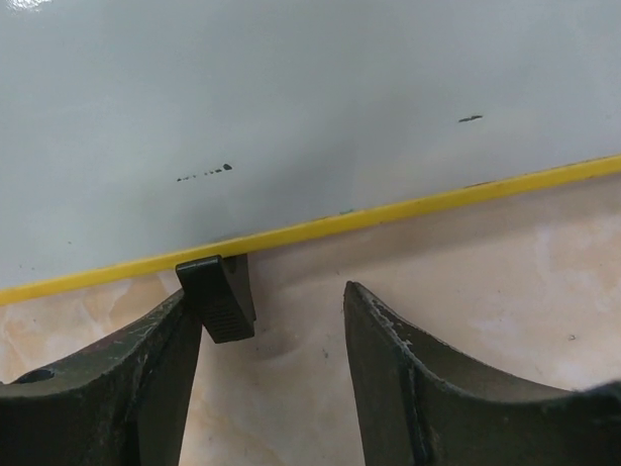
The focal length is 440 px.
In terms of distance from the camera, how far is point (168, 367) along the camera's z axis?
0.101 m

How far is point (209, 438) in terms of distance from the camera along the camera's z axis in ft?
0.482

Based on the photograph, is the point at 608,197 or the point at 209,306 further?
the point at 608,197

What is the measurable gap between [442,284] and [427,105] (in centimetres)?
6.8

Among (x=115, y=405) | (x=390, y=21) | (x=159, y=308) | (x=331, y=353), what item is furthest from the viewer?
(x=331, y=353)

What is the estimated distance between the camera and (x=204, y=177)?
0.112m

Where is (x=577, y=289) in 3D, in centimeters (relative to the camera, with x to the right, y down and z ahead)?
(8.8, 1.9, 14.9)

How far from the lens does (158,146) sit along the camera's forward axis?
10.5cm

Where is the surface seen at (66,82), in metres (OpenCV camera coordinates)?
(-0.054, -0.033, 0.093)

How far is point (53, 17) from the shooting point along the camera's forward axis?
3.37 inches

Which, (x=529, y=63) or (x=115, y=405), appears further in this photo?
(x=529, y=63)

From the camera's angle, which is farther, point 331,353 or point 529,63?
point 331,353

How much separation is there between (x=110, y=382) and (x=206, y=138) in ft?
0.198

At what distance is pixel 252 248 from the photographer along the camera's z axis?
0.417 ft

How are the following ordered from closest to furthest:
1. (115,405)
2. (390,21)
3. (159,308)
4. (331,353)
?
(115,405) → (390,21) → (159,308) → (331,353)

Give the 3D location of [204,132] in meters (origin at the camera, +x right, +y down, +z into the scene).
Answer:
(-0.026, -0.024, 0.105)

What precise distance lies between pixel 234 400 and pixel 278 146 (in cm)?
9.0

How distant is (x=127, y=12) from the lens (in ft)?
0.280

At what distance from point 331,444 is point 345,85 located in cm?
11.2

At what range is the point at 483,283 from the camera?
0.151m

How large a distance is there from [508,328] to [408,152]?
0.241 feet

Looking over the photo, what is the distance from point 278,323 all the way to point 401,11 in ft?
0.340

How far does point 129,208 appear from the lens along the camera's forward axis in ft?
0.377
